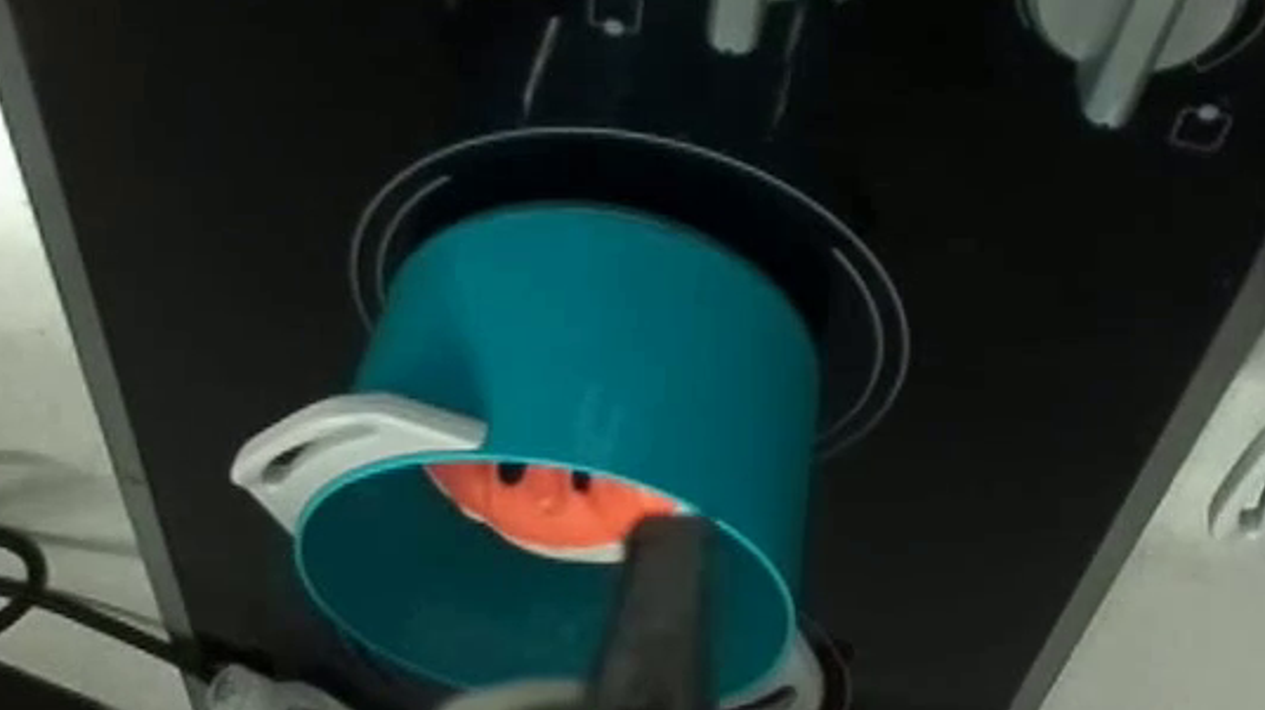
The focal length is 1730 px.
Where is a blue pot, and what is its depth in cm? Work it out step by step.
Pixel: (586, 338)
Edge pixels: (259, 435), (811, 459)
Apparent span = sqrt((811 - 259)**2 + (459 - 435)**2) = 553 px
Real span ~ 12.5 cm
Distance from the camera = focal length * real span / apparent span = 1730 * 12.5 / 553 = 39.1 cm
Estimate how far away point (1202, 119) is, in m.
0.37
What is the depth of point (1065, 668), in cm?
58.5
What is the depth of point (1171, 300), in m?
0.42
